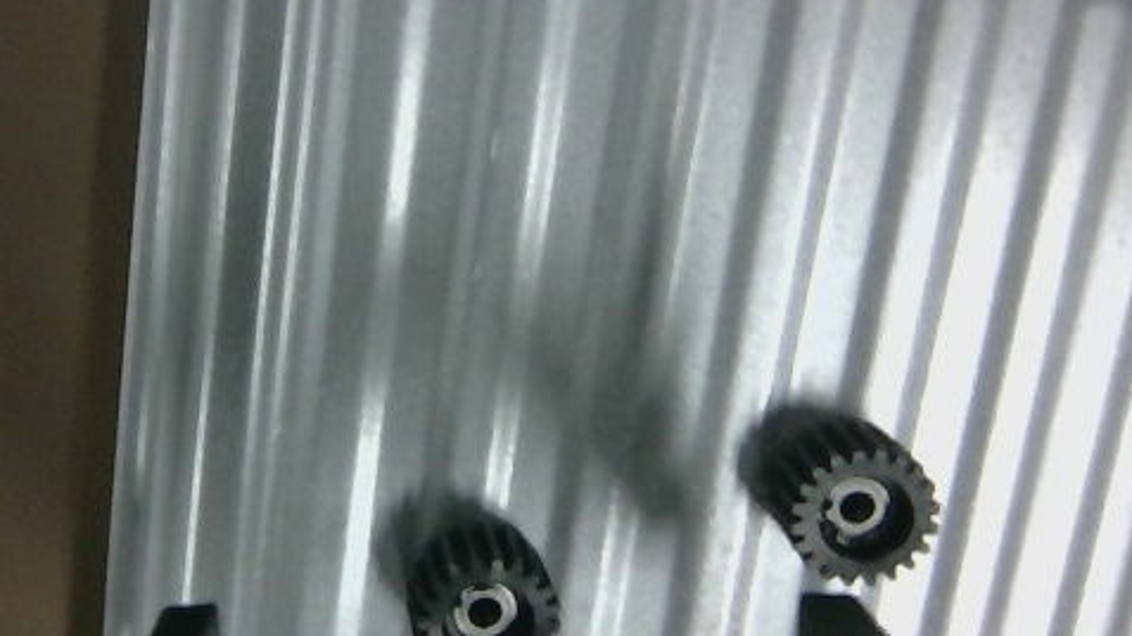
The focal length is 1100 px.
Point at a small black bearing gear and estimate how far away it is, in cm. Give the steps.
Pixel: (482, 606)
Edges: (412, 622), (550, 587)
Span in the image = √((550 − 412)² + (622 − 587)²) = 142 px
Physical span ≈ 2.0 cm
Distance from the camera = focal length × physical span / span in the image = 1100 × 2.0 / 142 = 15.5 cm
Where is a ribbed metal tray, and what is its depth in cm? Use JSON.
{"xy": [651, 62], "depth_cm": 15.5}
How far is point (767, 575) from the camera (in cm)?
16.9
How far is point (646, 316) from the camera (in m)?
0.162
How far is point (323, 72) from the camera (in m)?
0.154
